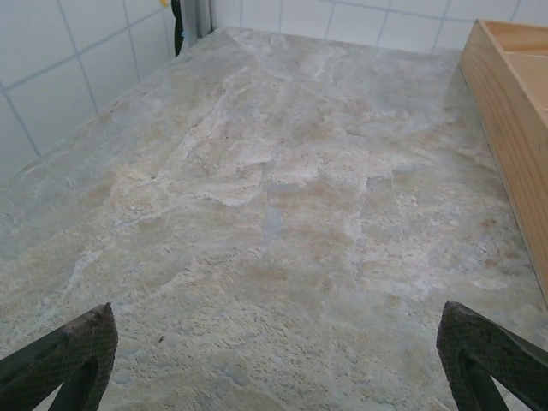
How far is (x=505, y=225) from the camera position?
209mm

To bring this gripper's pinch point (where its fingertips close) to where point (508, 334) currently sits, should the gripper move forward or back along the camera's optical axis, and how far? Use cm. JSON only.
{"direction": "back", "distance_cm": 2.4}

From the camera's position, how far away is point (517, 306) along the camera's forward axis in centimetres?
16.7

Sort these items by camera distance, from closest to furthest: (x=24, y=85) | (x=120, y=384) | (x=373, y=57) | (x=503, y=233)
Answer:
(x=120, y=384) < (x=503, y=233) < (x=24, y=85) < (x=373, y=57)

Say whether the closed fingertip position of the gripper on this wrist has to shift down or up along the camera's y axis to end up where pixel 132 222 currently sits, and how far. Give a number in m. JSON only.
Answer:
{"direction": "up", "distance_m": 0.024}

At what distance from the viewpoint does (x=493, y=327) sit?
0.247 ft

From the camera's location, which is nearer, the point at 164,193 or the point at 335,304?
the point at 335,304

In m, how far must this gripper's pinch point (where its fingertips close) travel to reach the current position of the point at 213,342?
0.066

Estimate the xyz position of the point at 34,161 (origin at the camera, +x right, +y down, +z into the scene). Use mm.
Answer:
(-171, -33, 239)

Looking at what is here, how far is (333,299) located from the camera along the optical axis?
0.548 ft

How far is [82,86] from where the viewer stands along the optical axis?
1.113 ft

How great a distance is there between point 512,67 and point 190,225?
0.289 metres

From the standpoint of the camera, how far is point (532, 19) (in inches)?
15.40

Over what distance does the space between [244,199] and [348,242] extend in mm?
71

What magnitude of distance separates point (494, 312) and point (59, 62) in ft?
1.265

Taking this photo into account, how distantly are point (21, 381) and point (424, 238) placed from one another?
194 millimetres

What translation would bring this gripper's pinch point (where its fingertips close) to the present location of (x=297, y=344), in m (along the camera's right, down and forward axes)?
(0.010, 0.029, 0.054)

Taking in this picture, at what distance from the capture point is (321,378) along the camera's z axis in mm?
139

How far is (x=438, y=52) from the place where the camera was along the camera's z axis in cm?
43.4

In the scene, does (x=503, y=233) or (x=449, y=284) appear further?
(x=503, y=233)

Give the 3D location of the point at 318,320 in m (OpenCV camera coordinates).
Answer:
(0.021, 0.054, 0.158)

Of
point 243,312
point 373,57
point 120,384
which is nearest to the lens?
point 120,384

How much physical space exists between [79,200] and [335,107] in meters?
0.226

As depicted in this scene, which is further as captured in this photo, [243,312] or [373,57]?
[373,57]

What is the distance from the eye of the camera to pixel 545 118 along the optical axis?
0.214m

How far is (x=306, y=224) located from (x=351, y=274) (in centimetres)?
4.1

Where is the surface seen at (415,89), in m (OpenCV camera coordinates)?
(0.149, -0.123, 0.349)
